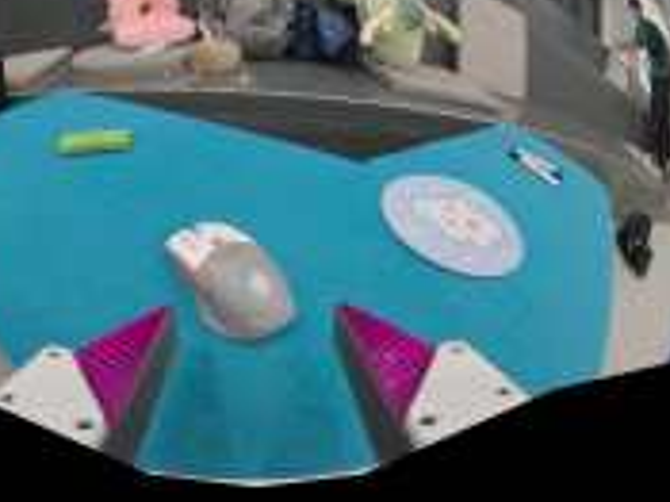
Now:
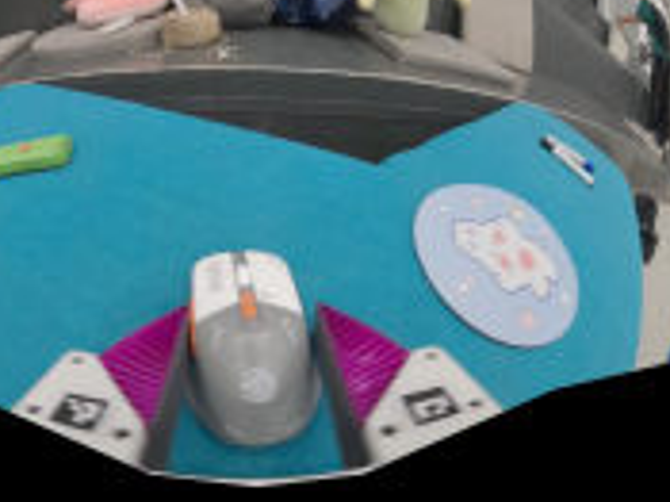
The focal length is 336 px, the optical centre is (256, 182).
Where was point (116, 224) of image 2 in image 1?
[173, 185]
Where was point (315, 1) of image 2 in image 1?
[324, 38]
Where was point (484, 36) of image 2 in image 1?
[477, 68]
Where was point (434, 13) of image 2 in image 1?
[430, 48]
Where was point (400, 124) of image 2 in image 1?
[391, 144]
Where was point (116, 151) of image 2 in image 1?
[167, 143]
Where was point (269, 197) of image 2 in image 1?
[280, 175]
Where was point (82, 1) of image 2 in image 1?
[119, 26]
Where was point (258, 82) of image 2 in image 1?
[272, 104]
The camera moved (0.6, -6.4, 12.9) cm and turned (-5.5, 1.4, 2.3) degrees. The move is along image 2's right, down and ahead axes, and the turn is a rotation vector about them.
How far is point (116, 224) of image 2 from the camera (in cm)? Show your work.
Match in image 1: (173, 185)
Lens distortion: too large to triangulate
Depth ~ 26.0 cm
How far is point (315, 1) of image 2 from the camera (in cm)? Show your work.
Match in image 1: (324, 38)
Lens distortion: too large to triangulate
Depth ~ 87.1 cm
